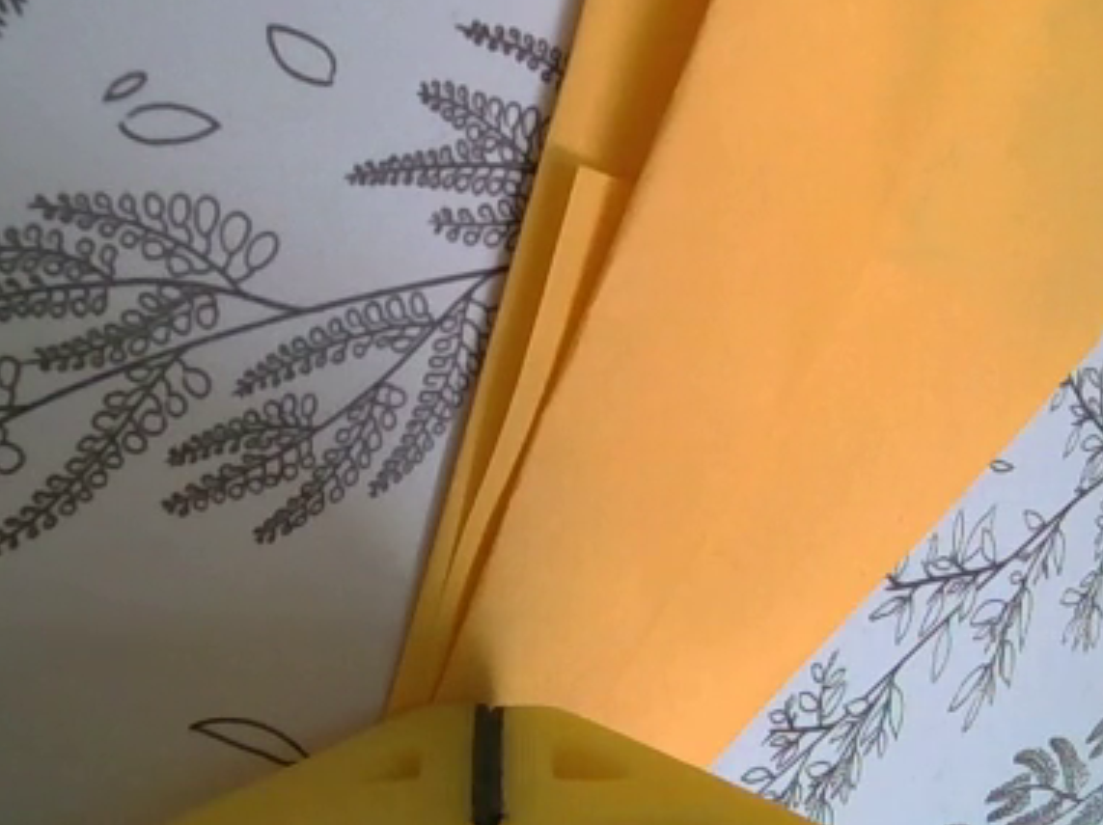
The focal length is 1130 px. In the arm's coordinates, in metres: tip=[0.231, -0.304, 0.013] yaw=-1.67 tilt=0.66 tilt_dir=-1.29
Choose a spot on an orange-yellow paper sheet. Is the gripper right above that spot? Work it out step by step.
Orange-yellow paper sheet: pixel (872, 238)
Where the gripper would land: (469, 751)
Offset right in the image ≈ 0.048 m
Offset up in the image ≈ 0.039 m
Image right, in the arm's axes = (cos(yaw), sin(yaw)) = (cos(-1.67), sin(-1.67)) = (-0.099, -0.995)
Image up, in the arm's axes = (-sin(yaw), cos(yaw)) = (0.995, -0.099)
Move = offset right × image right + offset up × image up = 0.048 × (-0.099, -0.995) + 0.039 × (0.995, -0.099) = (0.034, -0.052) m
New position = tip + move = (0.231, -0.304) + (0.034, -0.052) = (0.265, -0.356) m
Length of the move = √(0.034² + (-0.052)²) = 0.062 m
Lined up (within 0.02 m)? 0.062 ≥ 0.02, so no
